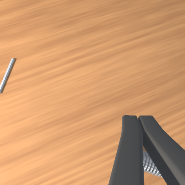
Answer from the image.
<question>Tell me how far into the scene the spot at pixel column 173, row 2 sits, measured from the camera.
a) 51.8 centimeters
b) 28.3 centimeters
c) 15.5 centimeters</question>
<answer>b</answer>
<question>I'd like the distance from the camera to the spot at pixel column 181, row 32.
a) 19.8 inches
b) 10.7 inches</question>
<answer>b</answer>
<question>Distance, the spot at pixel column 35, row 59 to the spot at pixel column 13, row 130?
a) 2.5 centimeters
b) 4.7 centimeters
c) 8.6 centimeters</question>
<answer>c</answer>
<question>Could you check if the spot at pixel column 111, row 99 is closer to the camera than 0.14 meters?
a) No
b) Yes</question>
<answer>a</answer>
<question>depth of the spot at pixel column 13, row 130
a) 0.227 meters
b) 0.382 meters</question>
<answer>a</answer>
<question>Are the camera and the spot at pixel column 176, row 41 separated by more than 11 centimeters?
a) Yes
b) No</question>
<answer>a</answer>
